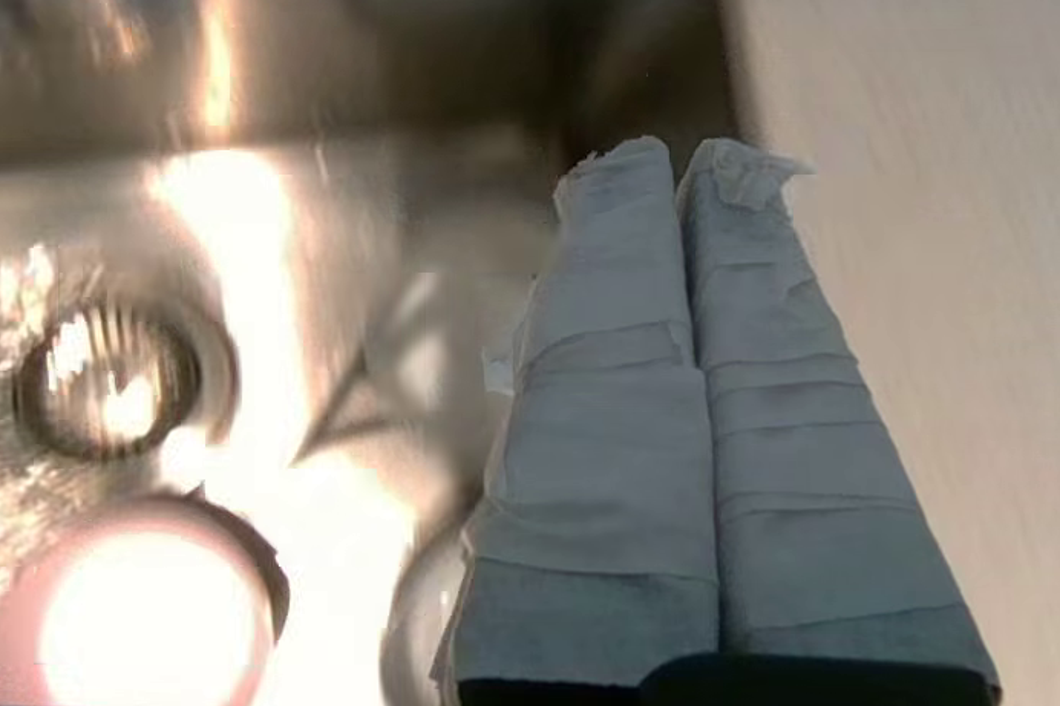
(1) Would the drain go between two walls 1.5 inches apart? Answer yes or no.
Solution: No
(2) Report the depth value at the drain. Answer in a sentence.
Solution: I'd say 19.6 inches.
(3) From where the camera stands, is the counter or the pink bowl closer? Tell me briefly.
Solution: Looks like the counter.
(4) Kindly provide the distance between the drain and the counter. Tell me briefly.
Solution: Around 16.0 inches.
